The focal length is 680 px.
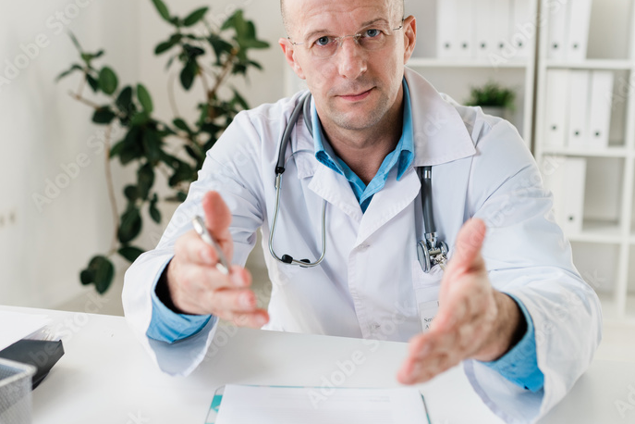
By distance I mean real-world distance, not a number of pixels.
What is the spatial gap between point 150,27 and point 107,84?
0.89 meters

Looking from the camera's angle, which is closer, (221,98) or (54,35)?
(54,35)

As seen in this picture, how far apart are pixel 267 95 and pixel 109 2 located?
0.89m

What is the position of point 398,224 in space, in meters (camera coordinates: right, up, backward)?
(0.16, -0.02, -1.35)

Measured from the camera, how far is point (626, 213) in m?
2.93

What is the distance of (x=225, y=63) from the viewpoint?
9.93 feet

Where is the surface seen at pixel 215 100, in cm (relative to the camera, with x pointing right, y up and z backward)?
(-47, 51, -311)

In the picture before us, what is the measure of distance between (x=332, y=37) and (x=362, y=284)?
0.49 metres

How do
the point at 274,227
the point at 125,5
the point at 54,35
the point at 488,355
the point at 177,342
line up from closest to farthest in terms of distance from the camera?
1. the point at 488,355
2. the point at 177,342
3. the point at 274,227
4. the point at 54,35
5. the point at 125,5

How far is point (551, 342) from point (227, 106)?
232 cm

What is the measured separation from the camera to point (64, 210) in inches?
120

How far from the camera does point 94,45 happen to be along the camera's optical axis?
3161 mm

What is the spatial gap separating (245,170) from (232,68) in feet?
5.72

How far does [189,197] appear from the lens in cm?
138

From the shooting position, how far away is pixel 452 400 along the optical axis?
37.0 inches

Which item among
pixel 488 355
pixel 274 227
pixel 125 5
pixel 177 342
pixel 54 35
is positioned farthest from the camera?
pixel 125 5

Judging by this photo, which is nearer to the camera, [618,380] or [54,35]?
[618,380]

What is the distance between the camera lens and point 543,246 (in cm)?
114

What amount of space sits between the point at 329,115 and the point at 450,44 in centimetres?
173

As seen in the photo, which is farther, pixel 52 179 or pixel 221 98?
pixel 221 98

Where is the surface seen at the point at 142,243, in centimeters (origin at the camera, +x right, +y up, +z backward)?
(-92, -17, -356)

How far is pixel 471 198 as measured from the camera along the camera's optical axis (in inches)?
52.5

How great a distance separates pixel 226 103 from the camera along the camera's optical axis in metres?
3.00
